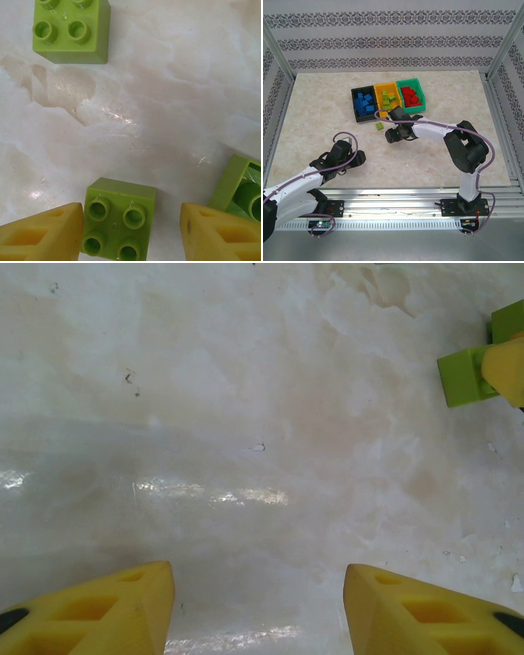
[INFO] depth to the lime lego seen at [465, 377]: 0.186 metres
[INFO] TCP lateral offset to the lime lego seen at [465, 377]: Right 0.120 metres
